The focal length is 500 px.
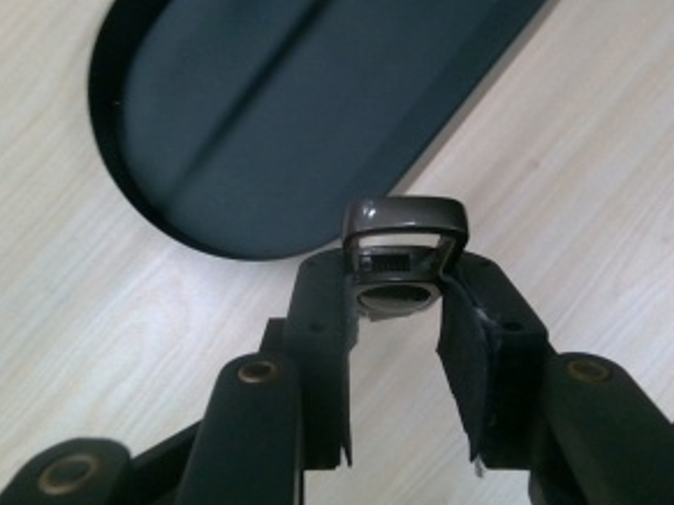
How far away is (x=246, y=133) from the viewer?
260mm

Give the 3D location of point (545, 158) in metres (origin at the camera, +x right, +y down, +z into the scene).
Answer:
(0.111, -0.050, 0.264)

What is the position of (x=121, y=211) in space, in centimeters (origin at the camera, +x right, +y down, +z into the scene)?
(-11.0, -2.1, 26.0)

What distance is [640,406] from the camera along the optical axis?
0.062m

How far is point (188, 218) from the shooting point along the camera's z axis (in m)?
0.261

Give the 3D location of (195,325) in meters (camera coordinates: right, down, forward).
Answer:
(-0.073, 0.038, 0.262)

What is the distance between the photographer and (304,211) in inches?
10.32

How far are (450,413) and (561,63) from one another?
0.639 feet

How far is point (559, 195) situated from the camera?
0.869ft

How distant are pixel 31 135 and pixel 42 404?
0.138 meters

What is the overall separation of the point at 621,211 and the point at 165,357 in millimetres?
253

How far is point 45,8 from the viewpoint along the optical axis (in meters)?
0.258

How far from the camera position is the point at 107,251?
260 millimetres

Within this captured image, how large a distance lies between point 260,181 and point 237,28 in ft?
0.258

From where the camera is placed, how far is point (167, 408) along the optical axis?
0.860 ft

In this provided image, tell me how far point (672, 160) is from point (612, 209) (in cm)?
4.2

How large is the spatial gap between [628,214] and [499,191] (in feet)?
0.236

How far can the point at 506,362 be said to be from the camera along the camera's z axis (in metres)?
0.075
